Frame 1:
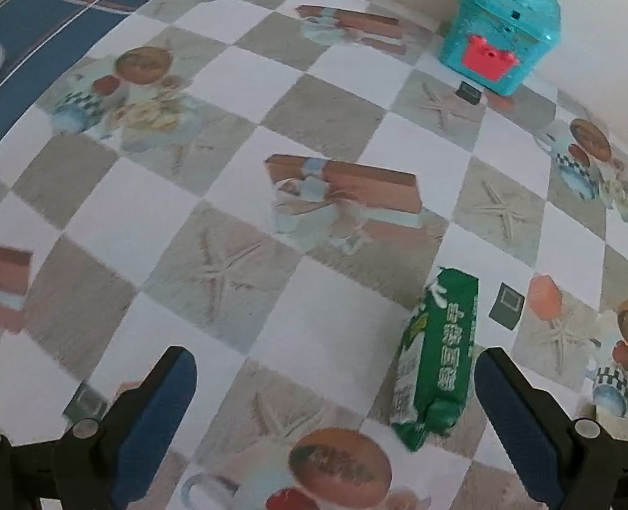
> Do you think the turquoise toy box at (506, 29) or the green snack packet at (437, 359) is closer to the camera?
The green snack packet, by the look of it.
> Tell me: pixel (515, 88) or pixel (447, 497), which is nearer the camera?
Pixel (447, 497), it seems.
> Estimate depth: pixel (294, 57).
25.3 centimeters, roughly.
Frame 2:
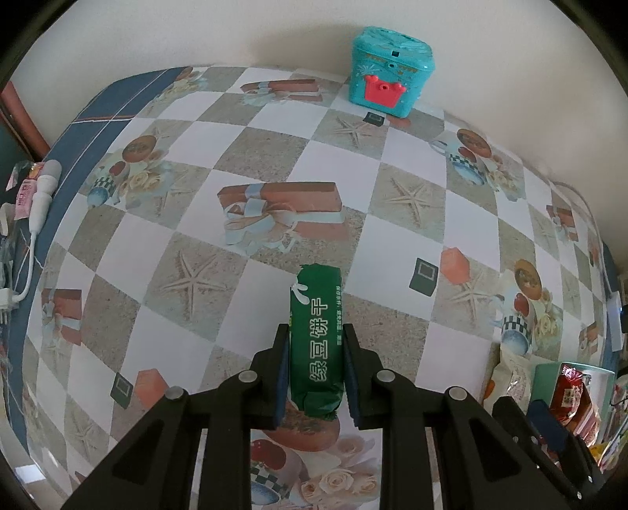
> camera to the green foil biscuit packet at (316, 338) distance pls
Close to 10.5 centimeters.
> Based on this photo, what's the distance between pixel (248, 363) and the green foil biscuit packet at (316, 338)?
Approximately 5.9 centimeters.
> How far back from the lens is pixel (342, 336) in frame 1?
Maybe 18.5 centimeters.
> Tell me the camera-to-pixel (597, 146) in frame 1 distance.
Around 26.4 centimeters.
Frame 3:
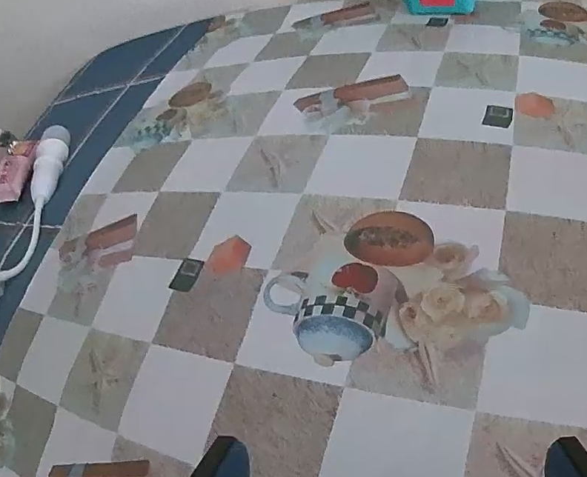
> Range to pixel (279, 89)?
I'd say 40.3 centimeters.
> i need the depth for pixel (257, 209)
Roughly 31.4 centimeters.
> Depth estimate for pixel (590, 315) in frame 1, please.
About 20.4 centimeters from the camera.
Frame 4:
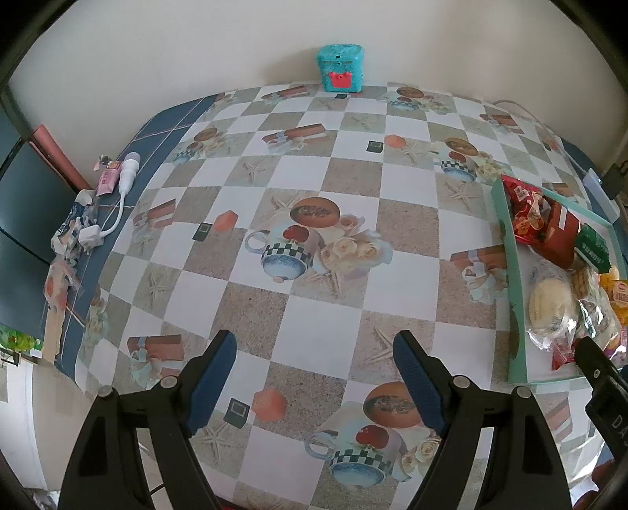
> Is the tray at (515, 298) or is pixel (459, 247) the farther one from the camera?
The more distant is pixel (459, 247).
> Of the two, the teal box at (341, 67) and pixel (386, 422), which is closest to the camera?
Pixel (386, 422) is the nearer one.
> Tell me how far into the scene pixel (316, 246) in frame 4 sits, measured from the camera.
Roughly 23.1 centimeters from the viewpoint.
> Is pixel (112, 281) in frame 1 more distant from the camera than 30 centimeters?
no
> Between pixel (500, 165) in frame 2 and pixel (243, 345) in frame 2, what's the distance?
Just about 33.4 centimeters.
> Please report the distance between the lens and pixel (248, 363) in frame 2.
The camera is 13.8 centimeters from pixel (248, 363) in frame 2.
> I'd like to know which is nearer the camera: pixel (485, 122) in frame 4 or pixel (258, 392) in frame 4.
That's pixel (258, 392) in frame 4.
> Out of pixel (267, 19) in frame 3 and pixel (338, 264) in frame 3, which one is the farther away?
Pixel (267, 19) in frame 3 lies farther out.
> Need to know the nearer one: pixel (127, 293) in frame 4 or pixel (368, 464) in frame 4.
Pixel (368, 464) in frame 4.
